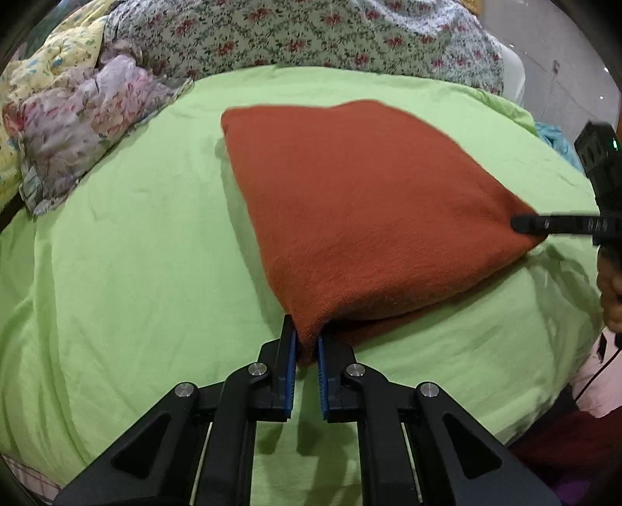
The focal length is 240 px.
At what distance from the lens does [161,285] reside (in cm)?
15.1

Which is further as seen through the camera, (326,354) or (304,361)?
(304,361)

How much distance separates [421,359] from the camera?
0.133 metres

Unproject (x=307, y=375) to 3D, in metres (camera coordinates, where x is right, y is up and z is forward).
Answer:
(0.000, -0.064, 0.119)

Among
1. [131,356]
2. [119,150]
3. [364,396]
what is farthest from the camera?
[119,150]

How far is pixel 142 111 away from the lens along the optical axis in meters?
0.353

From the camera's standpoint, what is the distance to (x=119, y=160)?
28.3cm

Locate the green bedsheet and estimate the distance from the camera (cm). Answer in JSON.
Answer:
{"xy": [136, 253], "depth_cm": 16.8}

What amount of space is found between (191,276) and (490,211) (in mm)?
238

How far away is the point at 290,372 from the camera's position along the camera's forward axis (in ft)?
0.263

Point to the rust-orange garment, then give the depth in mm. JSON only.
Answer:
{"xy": [362, 210], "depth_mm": 150}

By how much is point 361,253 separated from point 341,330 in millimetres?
44

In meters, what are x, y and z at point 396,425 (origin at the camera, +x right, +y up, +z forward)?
(0.024, -0.045, 0.049)

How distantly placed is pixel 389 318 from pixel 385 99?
0.481 meters

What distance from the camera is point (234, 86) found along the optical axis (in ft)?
1.362

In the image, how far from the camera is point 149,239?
17.8 centimetres

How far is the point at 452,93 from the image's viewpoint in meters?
0.471

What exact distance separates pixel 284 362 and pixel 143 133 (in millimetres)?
485

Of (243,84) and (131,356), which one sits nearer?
(131,356)
